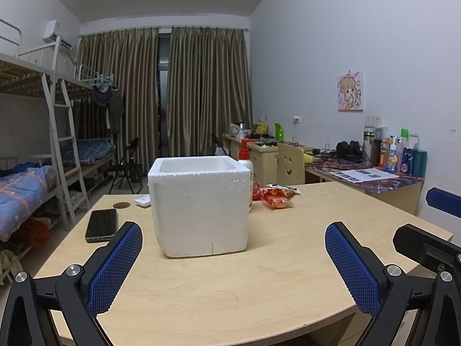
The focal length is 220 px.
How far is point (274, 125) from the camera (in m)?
2.80
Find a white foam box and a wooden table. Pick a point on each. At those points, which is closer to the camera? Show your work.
White foam box: pixel (200, 205), depth ≈ 35.1 cm
Wooden table: pixel (249, 285), depth ≈ 29.2 cm
Compare the depths: 29.2 < 35.1
Closer: wooden table
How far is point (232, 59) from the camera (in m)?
3.66
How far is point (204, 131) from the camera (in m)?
3.72
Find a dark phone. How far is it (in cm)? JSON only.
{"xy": [102, 225], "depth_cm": 42.9}
